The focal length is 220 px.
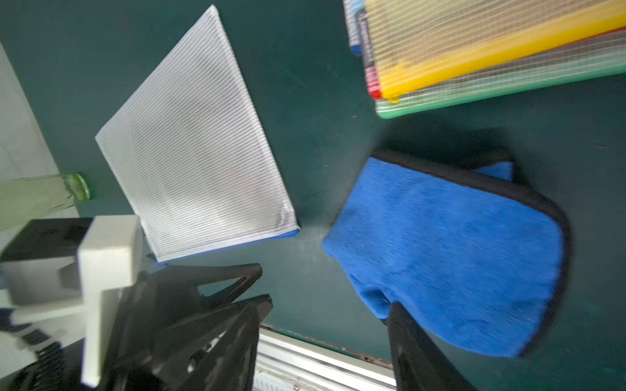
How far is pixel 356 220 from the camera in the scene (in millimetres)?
192

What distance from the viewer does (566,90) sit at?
141 mm

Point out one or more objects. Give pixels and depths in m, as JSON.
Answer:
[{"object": "cloth", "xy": [451, 250], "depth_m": 0.159}]

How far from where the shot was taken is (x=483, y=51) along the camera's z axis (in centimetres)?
13.4

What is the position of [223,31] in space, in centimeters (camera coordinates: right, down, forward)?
(-9.5, -15.9, 23.0)

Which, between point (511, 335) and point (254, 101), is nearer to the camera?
point (511, 335)

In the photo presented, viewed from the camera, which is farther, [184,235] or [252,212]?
[184,235]

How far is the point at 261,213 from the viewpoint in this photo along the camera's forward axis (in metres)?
0.280

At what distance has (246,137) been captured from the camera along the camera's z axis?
0.256 metres

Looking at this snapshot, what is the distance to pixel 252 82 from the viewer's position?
23.4cm

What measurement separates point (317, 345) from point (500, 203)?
0.282 meters

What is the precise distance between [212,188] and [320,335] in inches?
9.42

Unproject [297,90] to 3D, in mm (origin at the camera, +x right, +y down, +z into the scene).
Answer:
(-16, -94, 216)

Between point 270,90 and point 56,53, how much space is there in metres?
0.444

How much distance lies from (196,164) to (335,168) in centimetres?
20.2

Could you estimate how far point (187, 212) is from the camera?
343 millimetres

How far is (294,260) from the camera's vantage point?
279mm

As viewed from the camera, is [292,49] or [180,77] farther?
[180,77]
